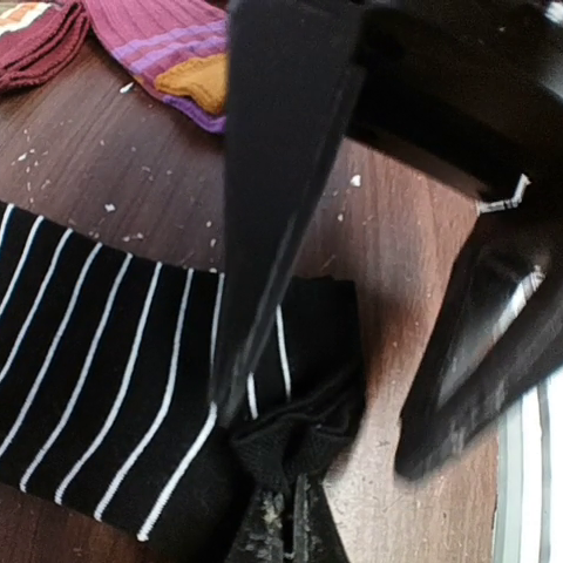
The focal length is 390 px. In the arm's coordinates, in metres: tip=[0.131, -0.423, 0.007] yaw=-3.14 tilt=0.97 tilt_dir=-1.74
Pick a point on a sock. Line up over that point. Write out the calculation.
Sock: at (55, 351)
Going straight down, the gripper lands at: (282, 494)
Gap right in the picture: about -0.066 m
Gap up in the picture: about 0.032 m
Picture right, in the arm's axes = (cos(yaw), sin(yaw)) = (cos(-3.14), sin(-3.14)) = (-1.000, -0.002)
Picture up, in the arm's axes = (-sin(yaw), cos(yaw)) = (0.002, -1.000)
Move = gap right * picture right + gap up * picture up = -0.066 * (-1.000, -0.002) + 0.032 * (0.002, -1.000) = (0.066, -0.032) m
New position = tip + move = (0.131, -0.423) + (0.066, -0.032) = (0.197, -0.455) m
Length of the move = sqrt(0.066^2 + (-0.032)^2) = 0.073 m
Lined up to begin with (within 0.02 m)? 0.073 >= 0.02, so no
